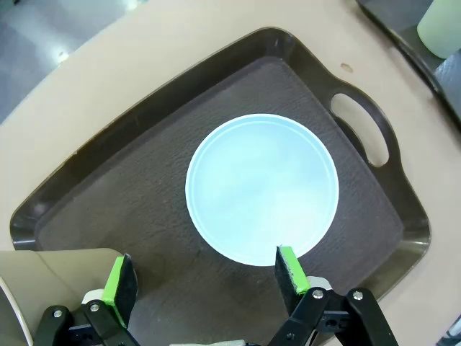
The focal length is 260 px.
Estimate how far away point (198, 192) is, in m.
0.19
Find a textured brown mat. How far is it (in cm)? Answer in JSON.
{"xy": [137, 195], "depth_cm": 24.4}
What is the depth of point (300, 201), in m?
0.18
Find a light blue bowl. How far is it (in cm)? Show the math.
Location: (261, 187)
Endpoints: (189, 213), (334, 164)
Size in the image = √((334 - 189)² + (213 - 164)²) = 153 px
Actual size ≈ 11.3 cm
Depth = focal length · actual size / size in the image = 260 · 11.3 / 153 = 19.2 cm
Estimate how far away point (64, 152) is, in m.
0.26
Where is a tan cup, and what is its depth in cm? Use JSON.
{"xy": [43, 282], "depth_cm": 10.3}
